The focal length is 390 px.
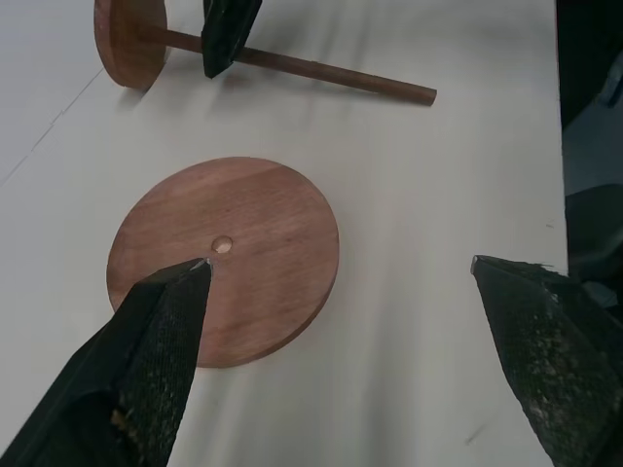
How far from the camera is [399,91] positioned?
0.283 metres

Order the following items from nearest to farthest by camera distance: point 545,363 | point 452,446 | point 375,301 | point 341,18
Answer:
point 545,363
point 452,446
point 375,301
point 341,18

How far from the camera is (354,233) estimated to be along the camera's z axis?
0.238 metres

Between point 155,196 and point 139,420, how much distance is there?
21.4 cm

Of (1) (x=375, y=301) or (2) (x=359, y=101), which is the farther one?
(2) (x=359, y=101)

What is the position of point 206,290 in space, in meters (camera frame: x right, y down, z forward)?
(-0.027, 0.014, 0.100)

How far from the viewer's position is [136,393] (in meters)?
0.061

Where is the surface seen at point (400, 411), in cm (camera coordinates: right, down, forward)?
(4.4, 8.6, 18.7)

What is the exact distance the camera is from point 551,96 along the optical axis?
0.929 feet

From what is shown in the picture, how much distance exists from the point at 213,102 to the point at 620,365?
31.0 centimetres

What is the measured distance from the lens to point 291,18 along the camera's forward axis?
0.357 meters

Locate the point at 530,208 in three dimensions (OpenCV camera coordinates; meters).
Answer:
(0.137, -0.017, 0.238)

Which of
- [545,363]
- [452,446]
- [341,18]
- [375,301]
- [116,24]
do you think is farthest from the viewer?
[341,18]

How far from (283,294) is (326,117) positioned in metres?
0.147

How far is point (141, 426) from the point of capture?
62mm

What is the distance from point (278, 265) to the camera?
0.220 m

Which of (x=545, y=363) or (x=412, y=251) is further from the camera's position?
(x=412, y=251)

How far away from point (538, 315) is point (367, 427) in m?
0.135

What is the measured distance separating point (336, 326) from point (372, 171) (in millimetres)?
109

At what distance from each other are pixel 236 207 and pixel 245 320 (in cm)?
7.4

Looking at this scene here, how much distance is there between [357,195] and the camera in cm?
25.2

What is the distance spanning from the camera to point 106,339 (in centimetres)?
6.4

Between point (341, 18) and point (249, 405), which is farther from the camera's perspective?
point (341, 18)
